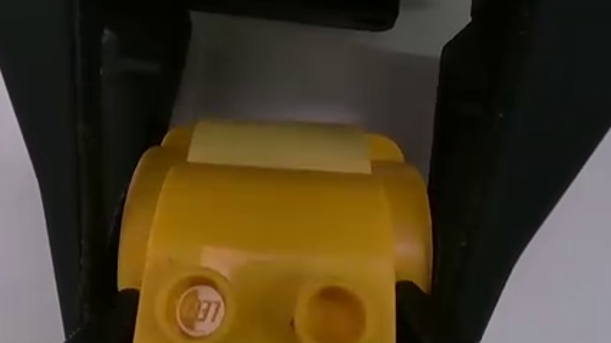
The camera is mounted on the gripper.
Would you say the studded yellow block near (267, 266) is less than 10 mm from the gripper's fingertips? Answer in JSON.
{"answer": false}
